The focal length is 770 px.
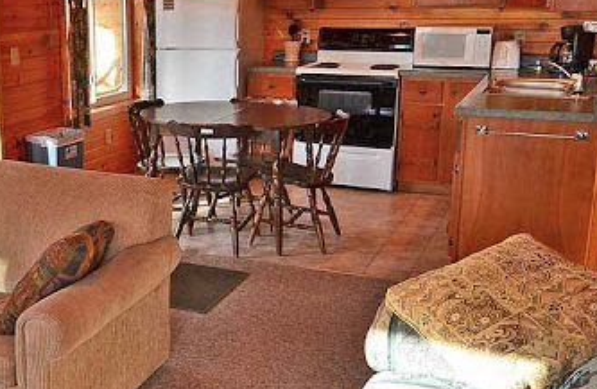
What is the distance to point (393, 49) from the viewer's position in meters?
6.46

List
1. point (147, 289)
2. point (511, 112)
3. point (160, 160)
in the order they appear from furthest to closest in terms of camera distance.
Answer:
1. point (160, 160)
2. point (511, 112)
3. point (147, 289)

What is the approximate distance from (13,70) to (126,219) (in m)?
2.52

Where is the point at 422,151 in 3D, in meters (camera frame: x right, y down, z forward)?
(0.90, -0.34, 6.18)

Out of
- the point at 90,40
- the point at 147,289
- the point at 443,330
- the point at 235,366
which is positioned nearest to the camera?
the point at 443,330

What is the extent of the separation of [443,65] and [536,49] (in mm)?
694

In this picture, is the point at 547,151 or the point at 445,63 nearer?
the point at 547,151

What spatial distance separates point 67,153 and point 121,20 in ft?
5.55

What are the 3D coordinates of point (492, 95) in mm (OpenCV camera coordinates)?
(986, -529, 4360)

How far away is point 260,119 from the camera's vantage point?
15.1 ft

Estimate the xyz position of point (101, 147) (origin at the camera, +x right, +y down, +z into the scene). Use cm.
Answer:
(-158, -37, 598)

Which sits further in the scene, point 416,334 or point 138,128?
point 138,128

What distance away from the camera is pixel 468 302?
87.6 inches

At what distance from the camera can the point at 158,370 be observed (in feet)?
10.4

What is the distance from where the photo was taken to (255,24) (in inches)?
259

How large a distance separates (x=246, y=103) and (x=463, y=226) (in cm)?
172

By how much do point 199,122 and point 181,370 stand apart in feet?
5.36

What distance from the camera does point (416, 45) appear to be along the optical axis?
628cm

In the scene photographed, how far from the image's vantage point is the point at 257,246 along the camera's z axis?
4.81 m

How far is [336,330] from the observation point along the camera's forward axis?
12.1 ft

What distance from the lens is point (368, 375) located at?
3300 millimetres

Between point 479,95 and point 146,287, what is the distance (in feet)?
7.83

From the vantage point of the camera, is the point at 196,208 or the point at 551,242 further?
the point at 196,208
